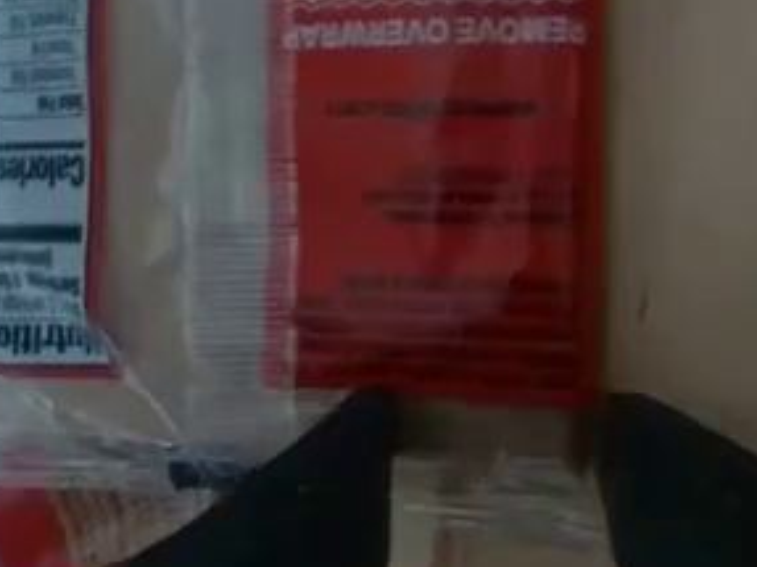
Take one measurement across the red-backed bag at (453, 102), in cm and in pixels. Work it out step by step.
Actual size ≈ 3.8 cm
Endpoints: (275, 101), (599, 104)
Size in the image = √((599 - 275)² + (104 - 101)²) = 324 px
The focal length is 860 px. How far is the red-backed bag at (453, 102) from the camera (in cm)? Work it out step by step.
Depth = focal length · actual size / size in the image = 860 · 3.8 / 324 = 10.1 cm
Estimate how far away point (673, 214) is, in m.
0.096
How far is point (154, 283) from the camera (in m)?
0.110
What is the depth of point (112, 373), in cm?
11.2
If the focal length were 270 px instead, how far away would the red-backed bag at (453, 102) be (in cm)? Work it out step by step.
Depth = focal length · actual size / size in the image = 270 · 3.8 / 324 = 3.2 cm
